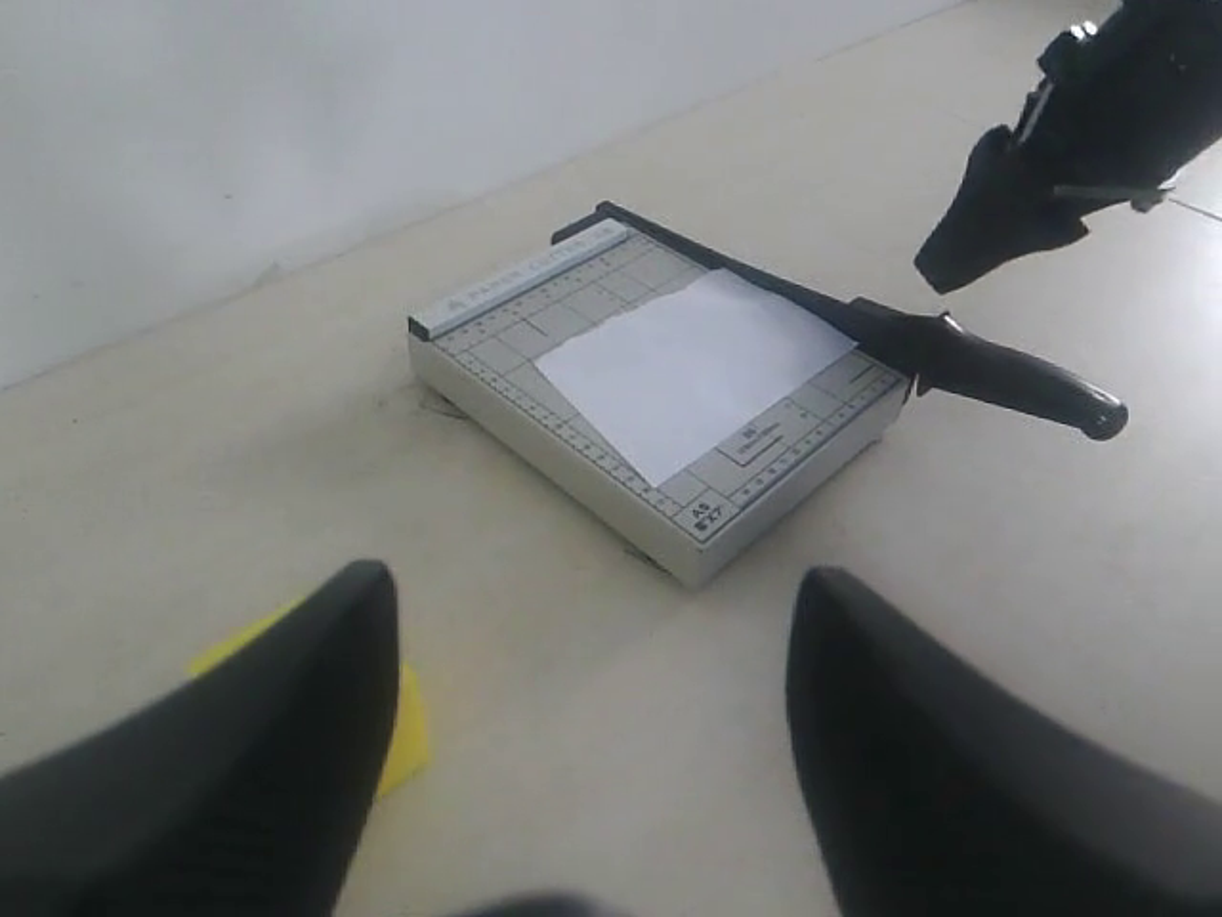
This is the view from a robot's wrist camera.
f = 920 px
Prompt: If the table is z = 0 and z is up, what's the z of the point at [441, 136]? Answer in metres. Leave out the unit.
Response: 0.062

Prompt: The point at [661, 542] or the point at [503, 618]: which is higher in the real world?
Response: point at [661, 542]

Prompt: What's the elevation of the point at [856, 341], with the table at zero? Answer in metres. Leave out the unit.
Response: 0.038

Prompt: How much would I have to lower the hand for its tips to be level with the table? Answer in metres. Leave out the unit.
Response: 0.262

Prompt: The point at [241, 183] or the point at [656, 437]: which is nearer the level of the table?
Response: point at [656, 437]

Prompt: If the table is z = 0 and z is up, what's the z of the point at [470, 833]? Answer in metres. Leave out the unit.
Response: 0.000

